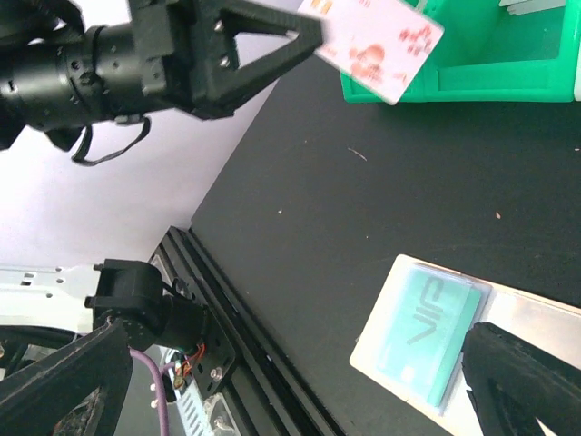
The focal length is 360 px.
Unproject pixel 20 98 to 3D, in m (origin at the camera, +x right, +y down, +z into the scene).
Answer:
(-0.170, -0.077, 0.224)

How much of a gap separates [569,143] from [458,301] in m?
0.142

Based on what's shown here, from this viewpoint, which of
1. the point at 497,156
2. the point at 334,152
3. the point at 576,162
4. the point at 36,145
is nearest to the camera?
the point at 576,162

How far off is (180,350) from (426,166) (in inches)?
14.35

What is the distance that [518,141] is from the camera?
286 mm

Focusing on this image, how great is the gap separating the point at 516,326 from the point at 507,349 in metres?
0.188

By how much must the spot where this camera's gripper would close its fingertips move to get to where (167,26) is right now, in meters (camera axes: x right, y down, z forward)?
(-0.066, -0.135, 0.092)

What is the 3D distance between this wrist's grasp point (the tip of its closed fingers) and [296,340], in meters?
0.283

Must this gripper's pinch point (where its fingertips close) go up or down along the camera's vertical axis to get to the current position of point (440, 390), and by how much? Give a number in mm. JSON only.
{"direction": "down", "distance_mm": 84}

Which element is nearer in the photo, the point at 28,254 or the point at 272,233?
the point at 272,233

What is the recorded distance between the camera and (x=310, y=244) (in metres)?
0.412

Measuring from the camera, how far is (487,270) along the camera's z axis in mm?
261

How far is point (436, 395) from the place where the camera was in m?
0.241

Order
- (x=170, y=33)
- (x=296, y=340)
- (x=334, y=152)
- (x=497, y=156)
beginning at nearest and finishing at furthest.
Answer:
(x=170, y=33) < (x=497, y=156) < (x=296, y=340) < (x=334, y=152)

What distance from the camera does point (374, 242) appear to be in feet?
1.135

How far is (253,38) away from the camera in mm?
667

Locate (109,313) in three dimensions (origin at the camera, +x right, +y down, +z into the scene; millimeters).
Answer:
(-186, 99, 370)

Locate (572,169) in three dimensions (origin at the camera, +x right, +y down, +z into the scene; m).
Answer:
(0.202, -0.035, 0.249)

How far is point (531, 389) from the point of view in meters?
0.068

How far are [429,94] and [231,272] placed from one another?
13.18 inches

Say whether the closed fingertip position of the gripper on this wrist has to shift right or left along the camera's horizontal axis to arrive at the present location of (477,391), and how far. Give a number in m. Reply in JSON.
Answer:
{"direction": "right", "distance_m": 0.044}

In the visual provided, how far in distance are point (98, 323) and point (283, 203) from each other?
0.856 feet

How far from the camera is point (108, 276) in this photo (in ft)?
1.306

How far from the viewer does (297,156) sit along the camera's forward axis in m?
0.515

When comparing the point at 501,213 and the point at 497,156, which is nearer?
the point at 501,213

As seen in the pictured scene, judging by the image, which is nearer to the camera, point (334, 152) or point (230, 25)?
point (230, 25)

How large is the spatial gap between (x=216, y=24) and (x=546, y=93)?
0.764ft
